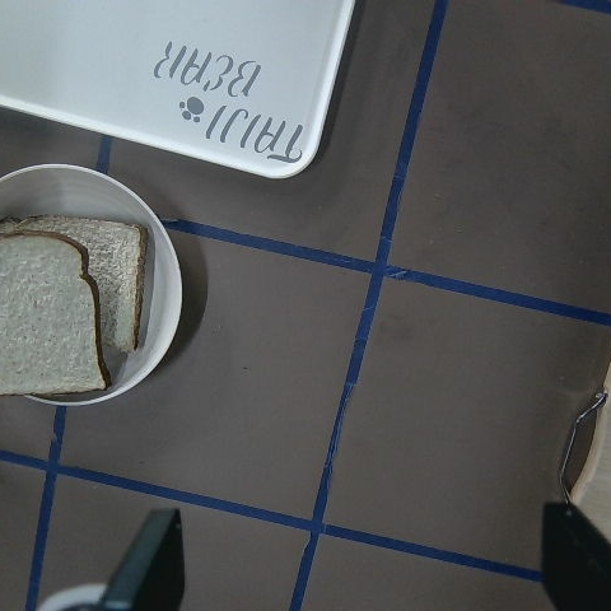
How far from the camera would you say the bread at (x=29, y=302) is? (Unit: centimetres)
46.8 centimetres.
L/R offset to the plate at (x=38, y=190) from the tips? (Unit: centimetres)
Left: 24.1 centimetres.
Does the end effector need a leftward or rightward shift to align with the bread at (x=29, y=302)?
Left.
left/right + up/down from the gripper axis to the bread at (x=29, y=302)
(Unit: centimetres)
Left: 24.0 centimetres and up: 3.2 centimetres.
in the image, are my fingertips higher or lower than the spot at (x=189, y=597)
Higher.
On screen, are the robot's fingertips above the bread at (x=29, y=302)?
No.
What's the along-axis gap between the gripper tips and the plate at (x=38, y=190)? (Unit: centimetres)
34.0 centimetres.
